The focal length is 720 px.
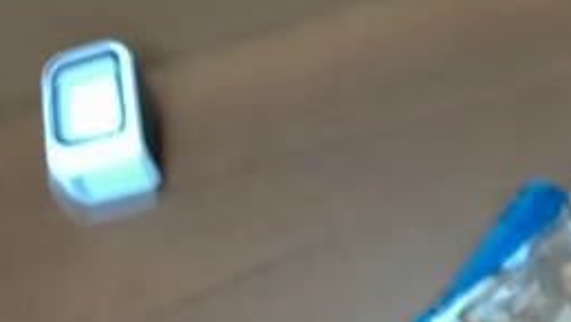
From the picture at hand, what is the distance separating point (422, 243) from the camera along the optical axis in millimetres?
560

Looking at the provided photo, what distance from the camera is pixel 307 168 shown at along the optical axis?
632 millimetres

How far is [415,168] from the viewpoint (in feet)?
1.967

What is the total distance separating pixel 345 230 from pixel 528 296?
0.172 meters

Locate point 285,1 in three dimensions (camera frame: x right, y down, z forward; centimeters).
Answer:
(0.0, -16.3, 72.2)

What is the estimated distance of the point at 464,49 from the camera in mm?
657

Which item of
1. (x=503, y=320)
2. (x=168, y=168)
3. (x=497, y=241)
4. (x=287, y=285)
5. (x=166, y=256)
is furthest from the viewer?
(x=168, y=168)

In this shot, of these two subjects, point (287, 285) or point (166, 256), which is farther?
point (166, 256)

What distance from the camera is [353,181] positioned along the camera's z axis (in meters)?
0.610

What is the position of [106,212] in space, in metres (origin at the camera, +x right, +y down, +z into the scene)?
(-0.167, 0.048, 0.670)

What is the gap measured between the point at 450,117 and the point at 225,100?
0.728 feet

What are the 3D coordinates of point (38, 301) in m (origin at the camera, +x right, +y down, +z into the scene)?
(-0.218, 0.123, 0.634)

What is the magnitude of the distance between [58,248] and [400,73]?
0.354m

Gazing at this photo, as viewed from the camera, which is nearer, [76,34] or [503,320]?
[503,320]

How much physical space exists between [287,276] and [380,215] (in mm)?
90

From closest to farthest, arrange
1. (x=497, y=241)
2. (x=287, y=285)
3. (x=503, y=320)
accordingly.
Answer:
(x=503, y=320)
(x=497, y=241)
(x=287, y=285)

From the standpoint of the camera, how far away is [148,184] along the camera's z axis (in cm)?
66.3

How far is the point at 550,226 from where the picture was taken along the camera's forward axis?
47.1 centimetres

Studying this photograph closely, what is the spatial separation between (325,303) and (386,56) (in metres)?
0.251

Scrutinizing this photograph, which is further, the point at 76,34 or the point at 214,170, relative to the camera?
the point at 76,34

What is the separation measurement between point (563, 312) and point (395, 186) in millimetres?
208

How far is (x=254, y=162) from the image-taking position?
0.653m

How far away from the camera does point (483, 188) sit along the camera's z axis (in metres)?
0.570
